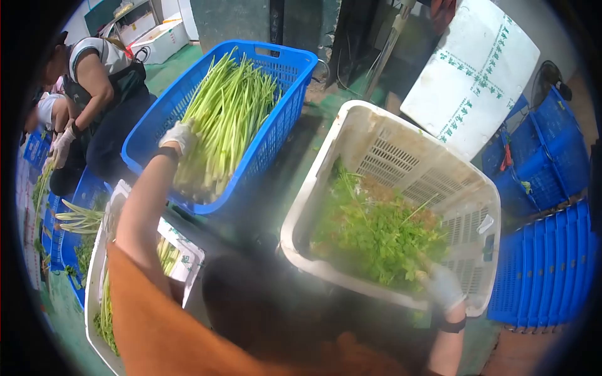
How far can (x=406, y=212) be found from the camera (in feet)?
2.43

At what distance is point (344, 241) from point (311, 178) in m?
0.36

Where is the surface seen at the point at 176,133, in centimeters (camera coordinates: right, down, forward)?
(-28.0, -11.6, 31.5)

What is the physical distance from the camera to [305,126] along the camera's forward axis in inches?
35.46

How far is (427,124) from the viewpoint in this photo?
0.65 meters

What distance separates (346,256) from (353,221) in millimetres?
139

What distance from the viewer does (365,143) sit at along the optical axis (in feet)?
2.09

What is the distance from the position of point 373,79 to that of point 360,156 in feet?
1.13

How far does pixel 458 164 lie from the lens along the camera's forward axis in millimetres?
496

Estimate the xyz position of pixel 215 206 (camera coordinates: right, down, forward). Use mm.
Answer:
(-186, 34, 338)

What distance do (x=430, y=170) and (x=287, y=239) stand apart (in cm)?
56.5

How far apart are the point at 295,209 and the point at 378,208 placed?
46.4 cm

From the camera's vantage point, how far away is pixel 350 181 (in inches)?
31.31

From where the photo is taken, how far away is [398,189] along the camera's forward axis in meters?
0.77

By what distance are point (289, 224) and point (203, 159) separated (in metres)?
0.27

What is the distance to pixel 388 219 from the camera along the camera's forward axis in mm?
745

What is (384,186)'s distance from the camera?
0.77 metres

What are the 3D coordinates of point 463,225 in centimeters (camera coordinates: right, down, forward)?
(63.1, 15.2, 61.1)
